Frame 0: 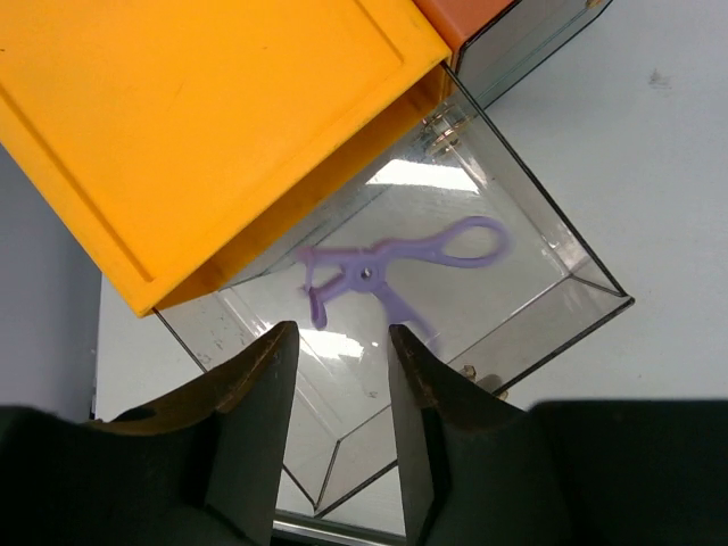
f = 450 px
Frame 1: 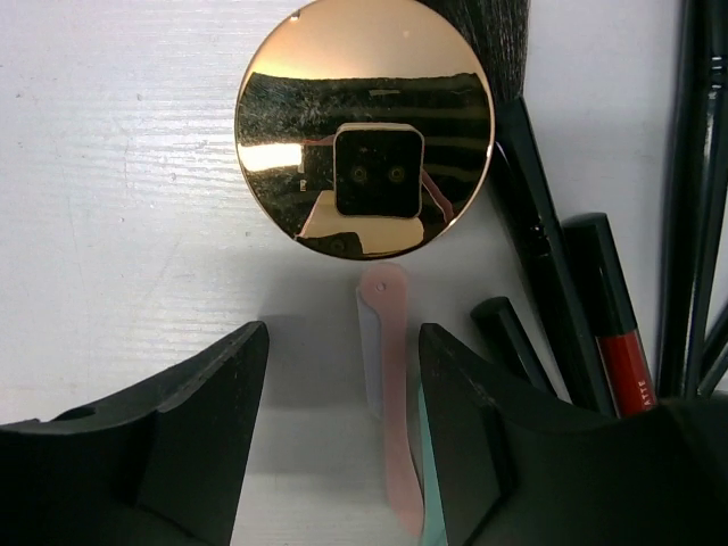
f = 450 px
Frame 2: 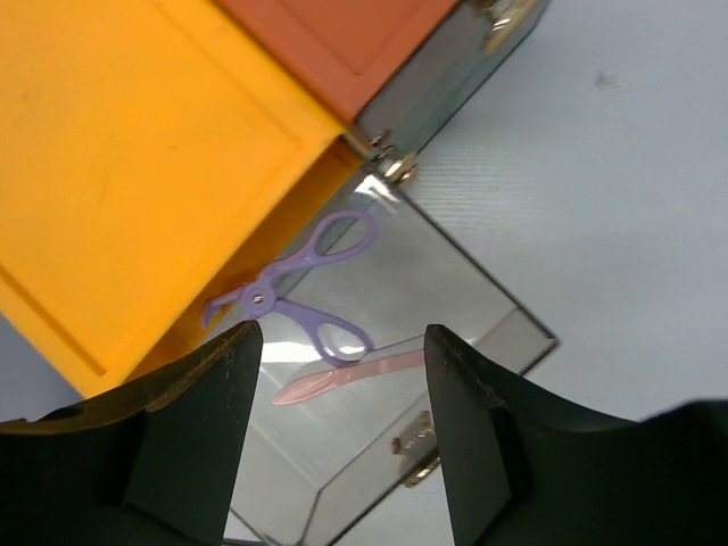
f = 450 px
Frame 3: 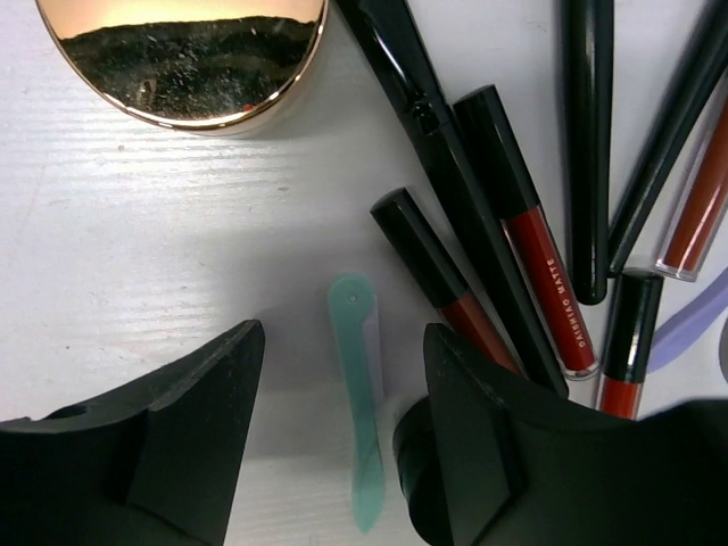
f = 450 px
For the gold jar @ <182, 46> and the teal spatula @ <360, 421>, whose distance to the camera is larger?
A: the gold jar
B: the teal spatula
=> B
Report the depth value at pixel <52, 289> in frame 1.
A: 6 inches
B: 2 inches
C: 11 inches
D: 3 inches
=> A
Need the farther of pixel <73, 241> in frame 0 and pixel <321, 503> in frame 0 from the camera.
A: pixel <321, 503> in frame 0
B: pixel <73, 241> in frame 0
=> B
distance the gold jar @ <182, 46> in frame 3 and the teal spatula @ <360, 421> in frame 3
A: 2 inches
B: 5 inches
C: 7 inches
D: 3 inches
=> B
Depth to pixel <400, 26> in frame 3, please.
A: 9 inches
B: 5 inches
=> B
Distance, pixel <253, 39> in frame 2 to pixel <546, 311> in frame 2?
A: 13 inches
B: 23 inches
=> A
